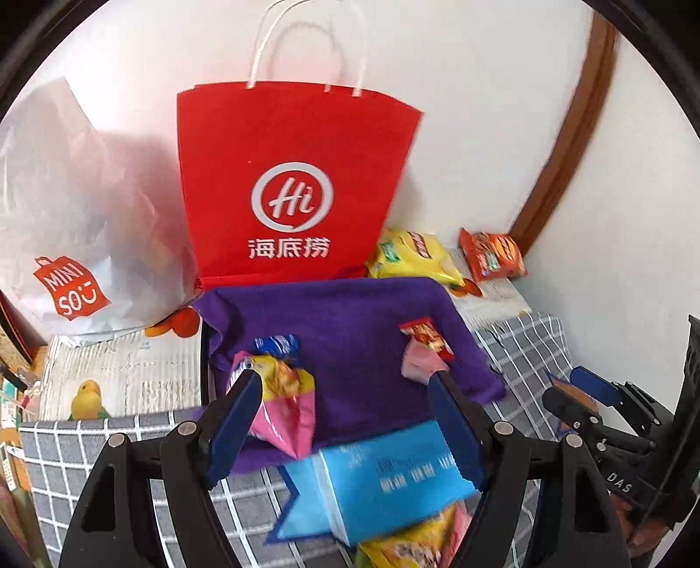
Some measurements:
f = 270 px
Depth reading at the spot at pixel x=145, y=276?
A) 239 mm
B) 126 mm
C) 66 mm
A) 239 mm
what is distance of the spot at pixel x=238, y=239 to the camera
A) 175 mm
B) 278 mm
B) 278 mm
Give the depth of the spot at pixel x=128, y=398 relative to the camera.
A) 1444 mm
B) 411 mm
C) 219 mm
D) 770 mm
C) 219 mm
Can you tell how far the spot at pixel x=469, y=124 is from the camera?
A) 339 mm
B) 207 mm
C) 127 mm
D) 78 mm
A) 339 mm
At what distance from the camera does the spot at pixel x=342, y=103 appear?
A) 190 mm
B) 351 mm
A) 190 mm
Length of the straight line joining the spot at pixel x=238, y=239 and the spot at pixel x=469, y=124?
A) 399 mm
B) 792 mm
A) 399 mm
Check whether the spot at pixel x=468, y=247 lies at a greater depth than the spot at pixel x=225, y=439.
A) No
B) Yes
B) Yes
